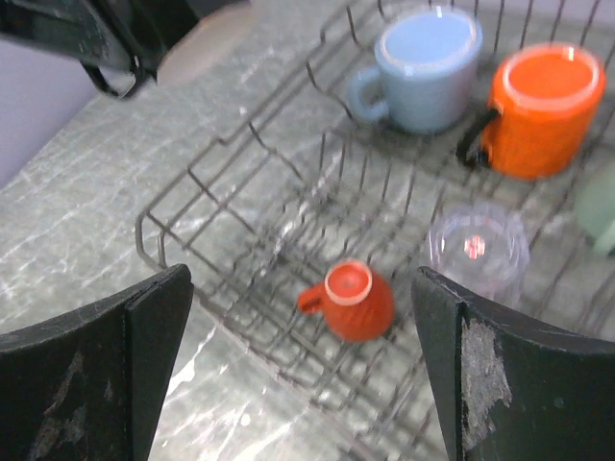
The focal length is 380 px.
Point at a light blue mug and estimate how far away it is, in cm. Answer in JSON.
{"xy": [428, 53], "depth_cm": 35.8}
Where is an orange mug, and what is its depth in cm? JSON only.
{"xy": [548, 91], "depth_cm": 30.3}
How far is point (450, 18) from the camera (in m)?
0.373
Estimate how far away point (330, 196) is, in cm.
42.8
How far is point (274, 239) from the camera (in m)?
0.421
